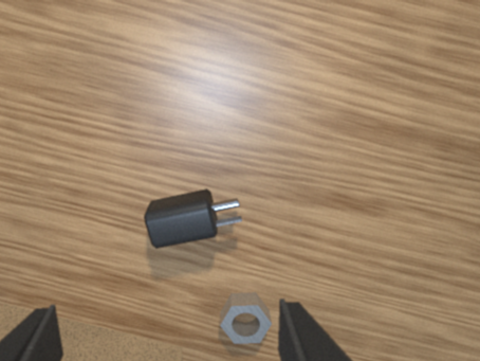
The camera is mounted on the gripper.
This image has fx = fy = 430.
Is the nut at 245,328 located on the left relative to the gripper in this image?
No.
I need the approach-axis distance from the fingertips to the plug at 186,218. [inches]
Something like 5.9 in.
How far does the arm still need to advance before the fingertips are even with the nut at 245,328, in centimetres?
Something like 16.9 cm.
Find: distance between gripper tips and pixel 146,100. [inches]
7.4 in.
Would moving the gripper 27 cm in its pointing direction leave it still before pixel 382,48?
No.
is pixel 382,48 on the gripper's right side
Yes.
